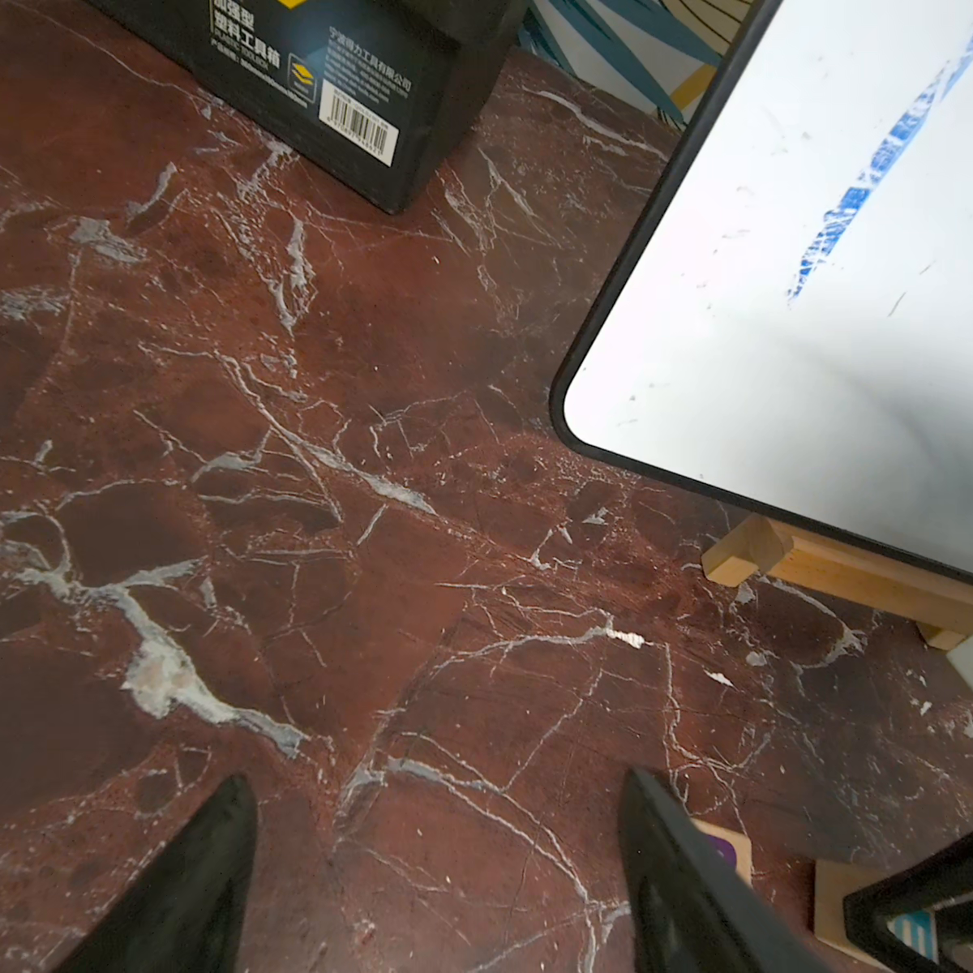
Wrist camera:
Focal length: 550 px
gap fingertips the wooden stand near column 838, row 573 (centimeters) = 23.0
